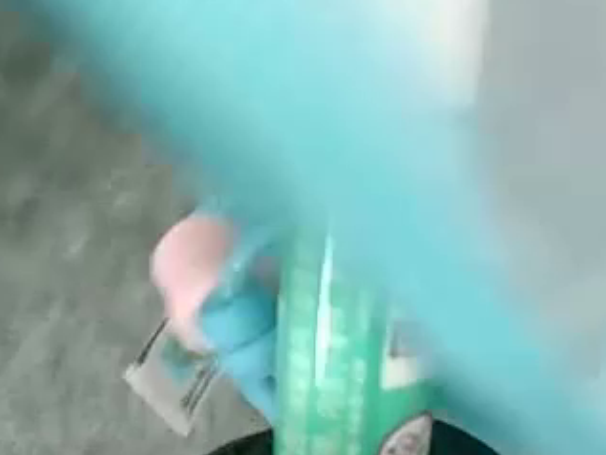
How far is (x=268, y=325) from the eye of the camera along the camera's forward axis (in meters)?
0.111

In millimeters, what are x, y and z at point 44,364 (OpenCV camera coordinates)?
(-60, 32, 207)

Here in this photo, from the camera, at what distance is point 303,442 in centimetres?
10.5

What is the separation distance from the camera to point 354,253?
9.4 cm

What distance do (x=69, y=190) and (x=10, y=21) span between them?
3.5 cm

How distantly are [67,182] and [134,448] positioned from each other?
0.218 feet

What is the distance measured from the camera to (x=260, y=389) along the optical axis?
0.114 m

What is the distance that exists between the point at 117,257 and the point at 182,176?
0.024 metres

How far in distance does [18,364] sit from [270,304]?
4.59 inches

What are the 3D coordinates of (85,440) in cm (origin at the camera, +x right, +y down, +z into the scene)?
(-5.3, 5.2, 21.3)

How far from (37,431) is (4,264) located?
4.3cm

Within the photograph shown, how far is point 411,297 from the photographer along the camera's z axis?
0.094 metres

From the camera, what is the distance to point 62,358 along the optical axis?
0.677ft

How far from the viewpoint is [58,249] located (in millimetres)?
198

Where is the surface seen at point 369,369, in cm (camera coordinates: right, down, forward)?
(0.8, 1.6, 9.8)

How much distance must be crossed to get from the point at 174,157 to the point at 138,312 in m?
0.038

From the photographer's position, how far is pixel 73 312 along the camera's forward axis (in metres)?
0.202

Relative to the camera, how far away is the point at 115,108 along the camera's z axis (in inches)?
7.34
